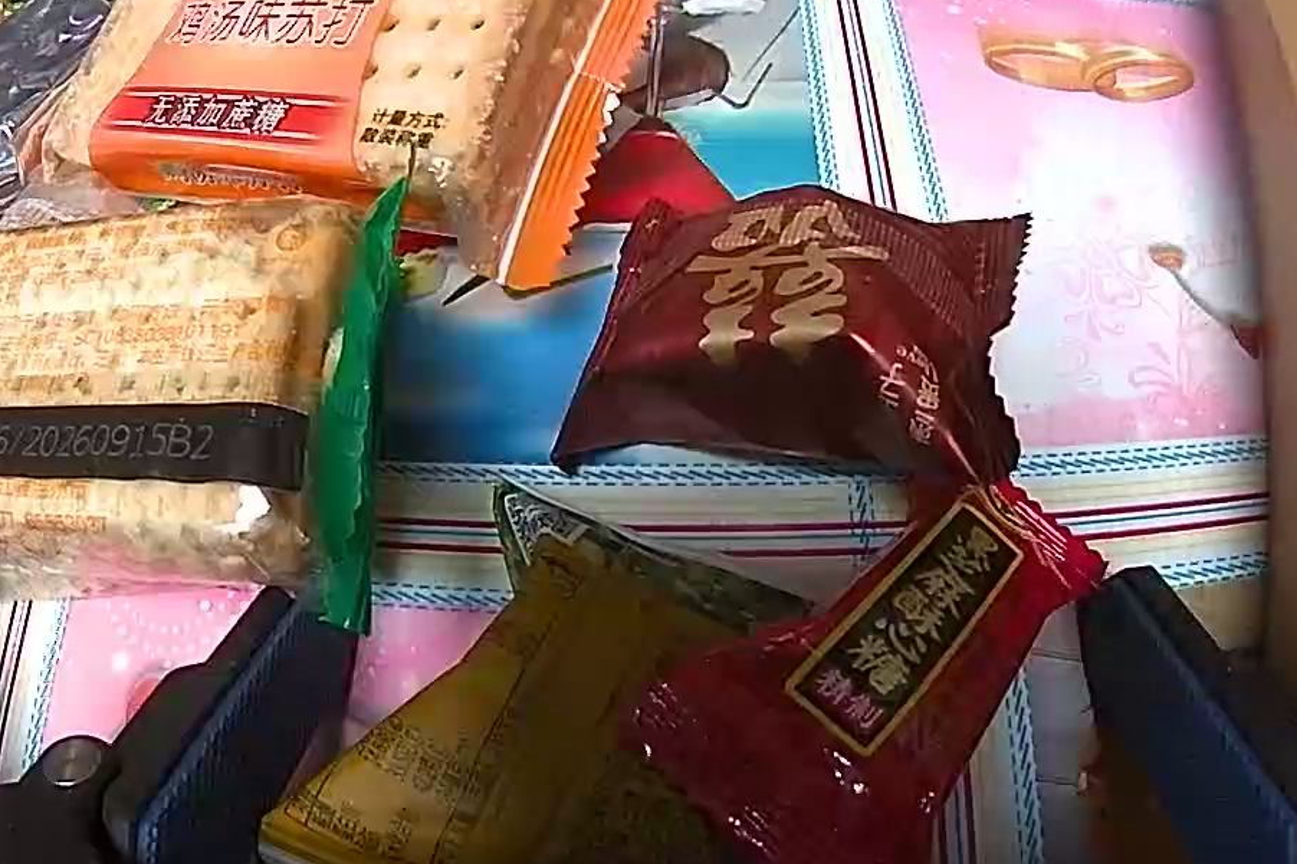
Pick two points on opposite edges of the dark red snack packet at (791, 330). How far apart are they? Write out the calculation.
Physical size ≈ 5.1 cm
Endpoints: (602, 325), (989, 337)
Size in the image = sqrt((989 - 602)^2 + (337 - 325)^2) = 387 px
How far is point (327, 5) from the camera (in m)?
0.132
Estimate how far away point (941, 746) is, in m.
0.078
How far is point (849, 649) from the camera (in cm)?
8.2
